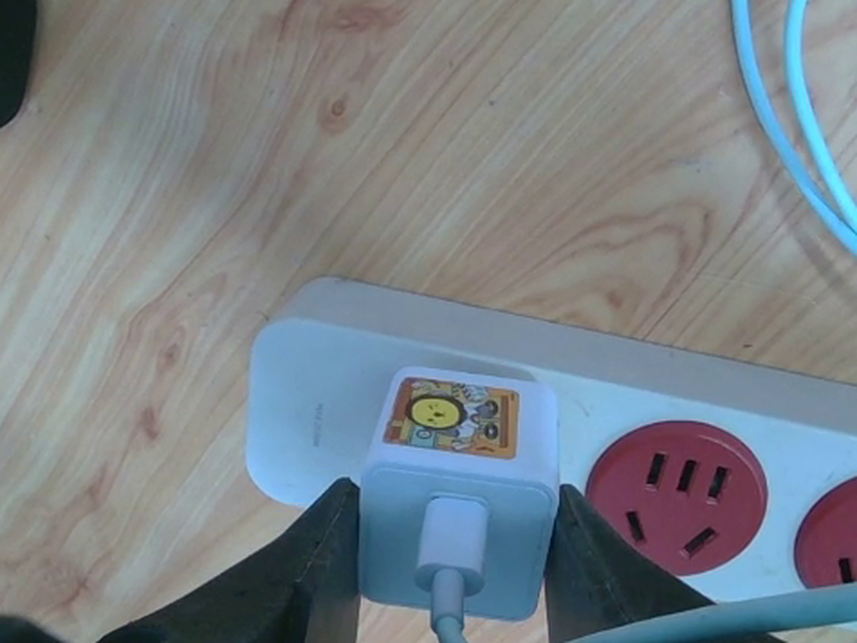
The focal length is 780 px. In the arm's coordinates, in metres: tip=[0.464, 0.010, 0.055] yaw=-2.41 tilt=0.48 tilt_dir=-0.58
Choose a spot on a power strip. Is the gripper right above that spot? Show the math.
Power strip: at (356, 329)
Where the gripper would land: (459, 487)
Error right in the image ≈ -0.025 m
Error up in the image ≈ 0.025 m
Image right, in the arm's axes = (cos(yaw), sin(yaw)) = (cos(-2.41), sin(-2.41)) = (-0.744, -0.668)
Image up, in the arm's axes = (-sin(yaw), cos(yaw)) = (0.668, -0.744)
Move = error right × image right + error up × image up = -0.025 × (-0.744, -0.668) + 0.025 × (0.668, -0.744) = (0.035, -0.002) m
Goal = tip + move = (0.464, 0.010) + (0.035, -0.002) = (0.499, 0.008) m
Distance to move = √(0.035² + (-0.002)²) = 0.035 m
Lined up (within 0.02 m)? 0.035 ≥ 0.02, so no
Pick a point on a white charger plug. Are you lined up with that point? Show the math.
White charger plug: at (462, 474)
Where the gripper would land: (459, 487)
Error right in the image ≈ 0.003 m
Error up in the image ≈ 0.014 m
Image right, in the arm's axes = (cos(yaw), sin(yaw)) = (cos(-2.41), sin(-2.41)) = (-0.744, -0.668)
Image up, in the arm's axes = (-sin(yaw), cos(yaw)) = (0.668, -0.744)
Move = error right × image right + error up × image up = 0.003 × (-0.744, -0.668) + 0.014 × (0.668, -0.744) = (0.007, -0.012) m
Goal = tip + move = (0.464, 0.010) + (0.007, -0.012) = (0.471, -0.002) m
Distance to move = √(0.007² + (-0.012)²) = 0.014 m
Lined up (within 0.02 m)? 0.014 < 0.02, so yes
